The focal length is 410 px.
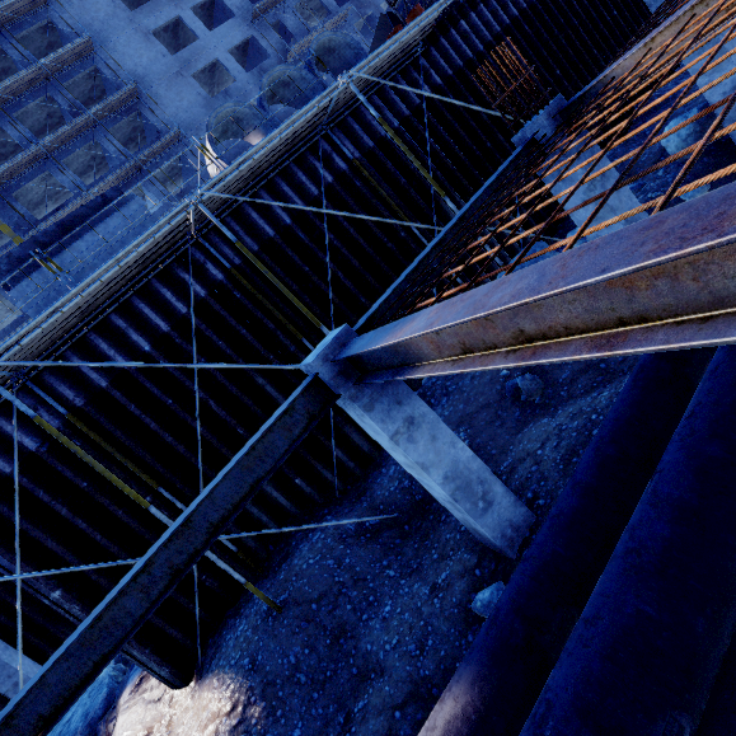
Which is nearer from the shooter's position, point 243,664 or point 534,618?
point 534,618

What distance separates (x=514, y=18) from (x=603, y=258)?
1495cm

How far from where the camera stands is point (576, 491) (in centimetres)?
431

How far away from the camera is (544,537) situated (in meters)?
4.18

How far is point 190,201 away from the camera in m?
6.63

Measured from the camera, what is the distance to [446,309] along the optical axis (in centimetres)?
259

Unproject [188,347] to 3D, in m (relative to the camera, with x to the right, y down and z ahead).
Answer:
(-3.58, -0.41, 7.95)

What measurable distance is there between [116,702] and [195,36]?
46575 millimetres

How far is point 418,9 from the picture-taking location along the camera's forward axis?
1160 centimetres

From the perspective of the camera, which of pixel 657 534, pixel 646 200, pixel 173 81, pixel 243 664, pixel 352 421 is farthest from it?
pixel 173 81

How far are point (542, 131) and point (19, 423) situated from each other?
32.1ft

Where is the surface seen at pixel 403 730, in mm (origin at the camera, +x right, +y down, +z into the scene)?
(406, 4256, 4835)

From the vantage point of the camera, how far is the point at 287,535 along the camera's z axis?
27.2 ft

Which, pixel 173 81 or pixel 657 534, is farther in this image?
pixel 173 81

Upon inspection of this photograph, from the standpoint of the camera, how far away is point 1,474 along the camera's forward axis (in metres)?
6.73

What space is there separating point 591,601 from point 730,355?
88.8 inches

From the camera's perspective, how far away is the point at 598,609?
268 centimetres

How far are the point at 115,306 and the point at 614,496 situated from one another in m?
8.23

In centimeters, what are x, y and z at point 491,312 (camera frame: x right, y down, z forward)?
(60, -27, 201)

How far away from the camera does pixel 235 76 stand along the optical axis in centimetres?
3275

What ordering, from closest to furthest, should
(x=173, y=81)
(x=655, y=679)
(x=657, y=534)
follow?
(x=655, y=679), (x=657, y=534), (x=173, y=81)

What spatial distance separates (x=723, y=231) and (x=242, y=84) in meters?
40.8

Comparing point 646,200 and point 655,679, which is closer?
point 655,679
